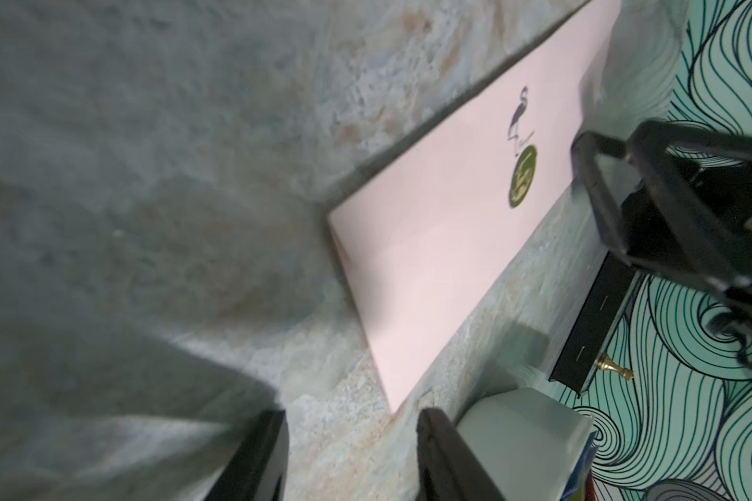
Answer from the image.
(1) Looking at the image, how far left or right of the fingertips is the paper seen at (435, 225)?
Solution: Roughly 1.3 inches right for the paper seen at (435, 225).
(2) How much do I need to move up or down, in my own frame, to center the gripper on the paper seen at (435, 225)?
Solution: Nudge it 1.4 inches up.
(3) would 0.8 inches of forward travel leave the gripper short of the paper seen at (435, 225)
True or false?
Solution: True
